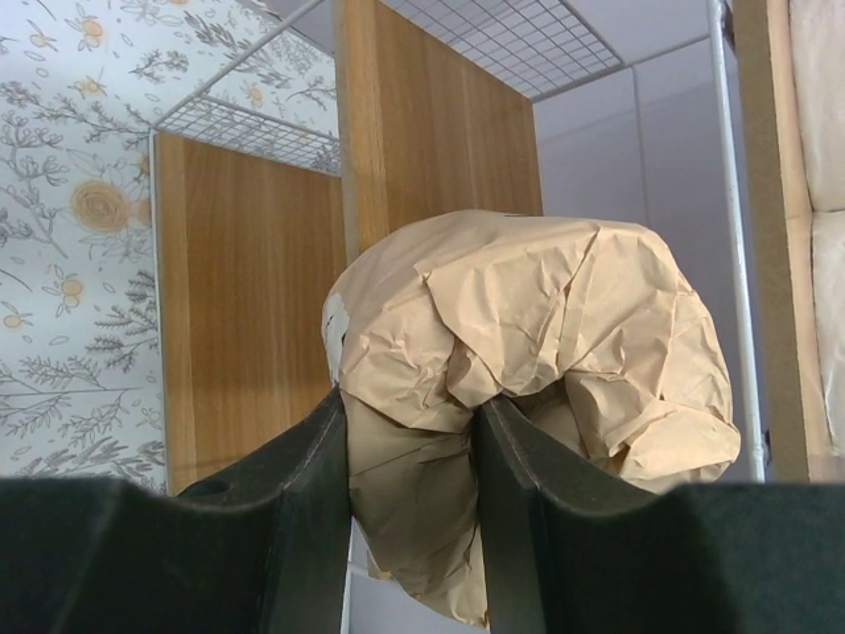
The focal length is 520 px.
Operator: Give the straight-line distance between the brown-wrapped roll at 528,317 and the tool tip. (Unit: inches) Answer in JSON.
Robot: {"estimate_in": 1.8}
